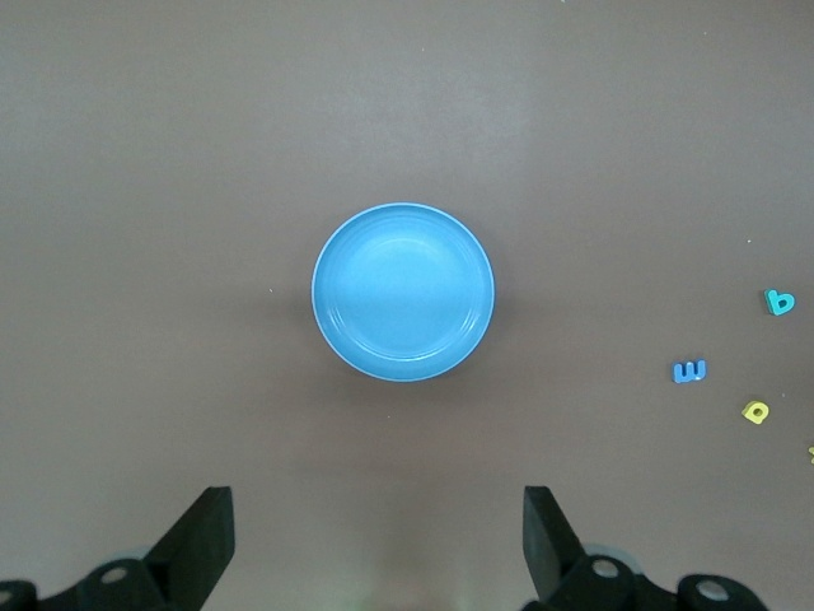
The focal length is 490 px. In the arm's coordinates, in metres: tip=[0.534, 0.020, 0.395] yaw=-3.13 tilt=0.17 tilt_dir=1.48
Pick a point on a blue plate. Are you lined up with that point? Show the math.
Blue plate: pixel (402, 287)
Where the gripper would land: (407, 276)
Gap right in the image ≈ -0.005 m
Gap up in the image ≈ -0.013 m
Image right, in the arm's axes = (cos(yaw), sin(yaw)) = (cos(-3.13), sin(-3.13)) = (-1.000, -0.012)
Image up, in the arm's axes = (-sin(yaw), cos(yaw)) = (0.012, -1.000)
Move = gap right · image right + gap up · image up = -0.005 · (-1.000, -0.012) + (-0.013) · (0.012, -1.000) = (0.005, 0.013) m
Target = tip + move = (0.534, 0.020) + (0.005, 0.013) = (0.539, 0.033) m
Length of the move = √(0.005² + 0.013²) = 0.014 m
Lined up (within 0.02 m)? 0.014 < 0.02, so yes
